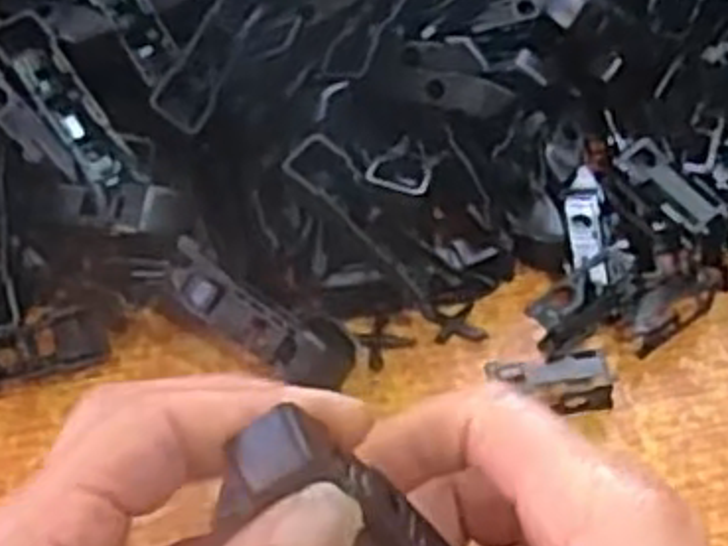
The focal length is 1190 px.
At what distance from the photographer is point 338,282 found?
401 millimetres

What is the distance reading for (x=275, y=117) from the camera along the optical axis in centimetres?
40.7

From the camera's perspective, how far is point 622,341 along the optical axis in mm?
402

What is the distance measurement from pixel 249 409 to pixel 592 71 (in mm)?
246

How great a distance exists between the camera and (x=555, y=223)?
1.377ft

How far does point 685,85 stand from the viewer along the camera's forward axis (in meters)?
0.450

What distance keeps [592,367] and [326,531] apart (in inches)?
6.25

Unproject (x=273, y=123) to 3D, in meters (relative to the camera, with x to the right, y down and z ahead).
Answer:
(-0.030, -0.051, 0.407)

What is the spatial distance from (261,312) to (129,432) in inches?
4.84

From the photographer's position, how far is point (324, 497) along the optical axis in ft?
0.828

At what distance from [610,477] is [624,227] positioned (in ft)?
0.580

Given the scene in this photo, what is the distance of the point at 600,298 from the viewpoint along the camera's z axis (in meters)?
0.390

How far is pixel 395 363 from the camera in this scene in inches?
15.48

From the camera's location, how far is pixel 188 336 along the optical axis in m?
0.402

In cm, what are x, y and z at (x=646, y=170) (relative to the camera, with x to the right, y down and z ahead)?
(9.9, -3.6, 40.8)

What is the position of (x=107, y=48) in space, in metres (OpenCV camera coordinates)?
(-0.086, -0.077, 0.411)
